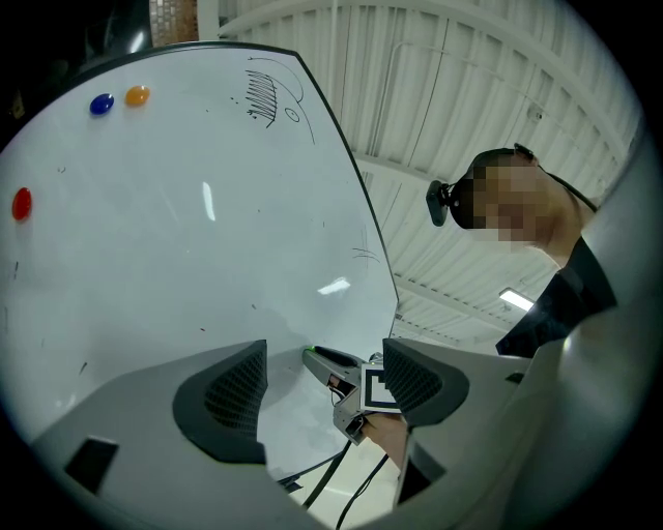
The z-distance from the camera to pixel x=203, y=282 is 0.15 m.
The real-world distance between pixel x=379, y=195 and pixel x=258, y=224 is approximately 1.80 m.
Looking at pixel x=258, y=224 and pixel x=448, y=277, what sits nearer the lens is pixel x=258, y=224.
The estimated distance from pixel x=203, y=282 to pixel x=413, y=298 is 3.37 m.
Looking at pixel x=413, y=298 and pixel x=445, y=182, the camera sits closer to pixel x=445, y=182.
Between pixel x=379, y=195 and pixel x=238, y=340, the one lying at greater depth is pixel x=379, y=195.
The Euclidean distance from pixel x=238, y=340 to pixel x=448, y=277 measures 2.85 m.
